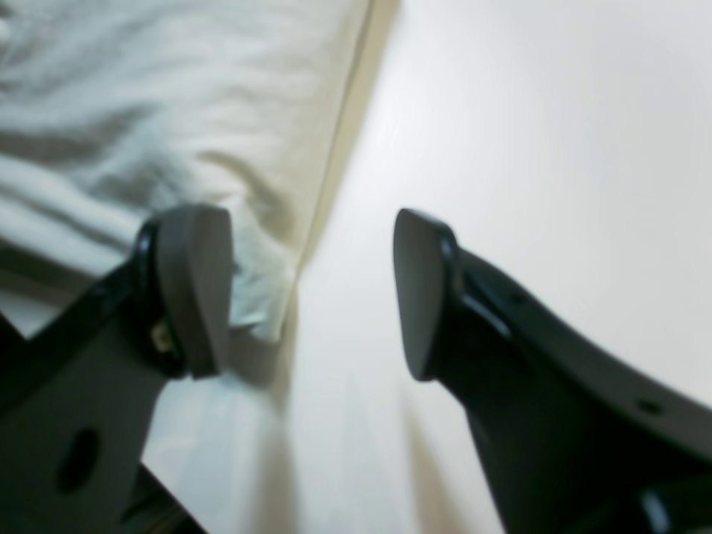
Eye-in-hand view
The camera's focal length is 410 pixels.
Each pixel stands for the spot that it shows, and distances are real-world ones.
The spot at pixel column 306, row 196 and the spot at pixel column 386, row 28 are 0.099m apart.
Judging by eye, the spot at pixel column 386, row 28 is 0.207m from the camera.
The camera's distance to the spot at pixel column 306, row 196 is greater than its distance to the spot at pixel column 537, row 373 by 0.115m.
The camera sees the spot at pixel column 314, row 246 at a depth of 0.184m.
